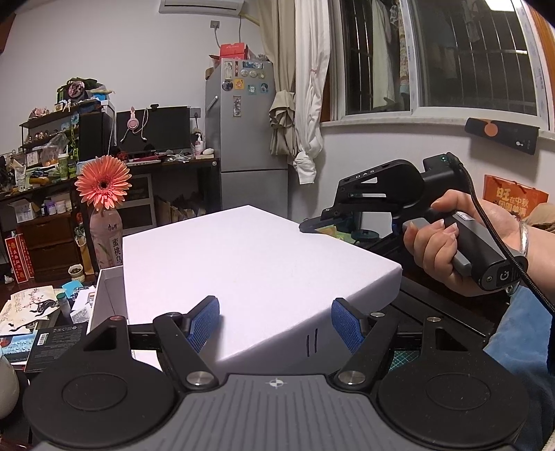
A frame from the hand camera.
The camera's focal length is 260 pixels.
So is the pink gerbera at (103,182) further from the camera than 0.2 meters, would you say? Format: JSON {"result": true}
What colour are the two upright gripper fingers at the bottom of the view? Blue
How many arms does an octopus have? An octopus has eight arms.
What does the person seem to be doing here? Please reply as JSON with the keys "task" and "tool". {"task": "holding a tool over a large white box-like object", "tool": "black hand-held gripper"}
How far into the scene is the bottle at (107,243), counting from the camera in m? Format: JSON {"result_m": 0.37}
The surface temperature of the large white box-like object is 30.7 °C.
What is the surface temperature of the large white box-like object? The large white box-like object has a surface temperature of 30.7 °C.
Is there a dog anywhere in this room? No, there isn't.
